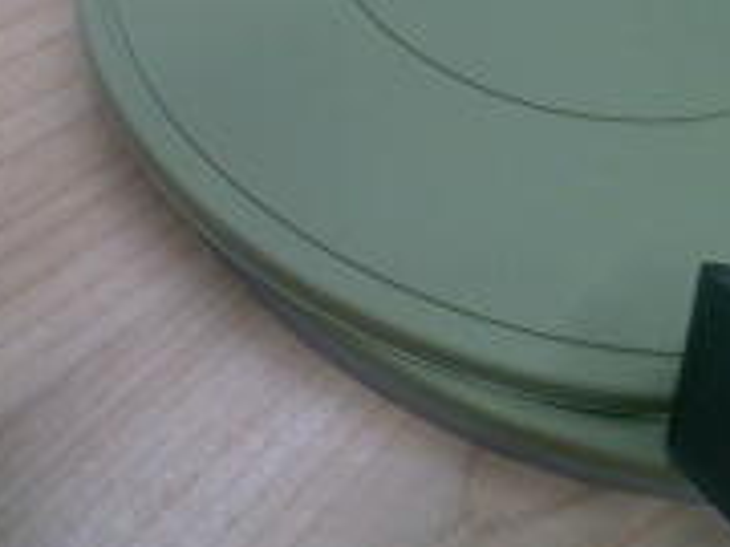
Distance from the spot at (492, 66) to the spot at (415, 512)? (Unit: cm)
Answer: 5.7
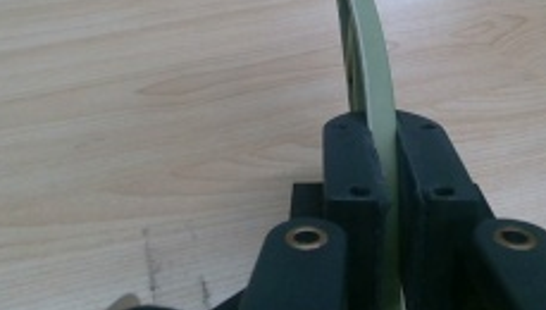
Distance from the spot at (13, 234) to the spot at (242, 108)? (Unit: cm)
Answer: 12.2
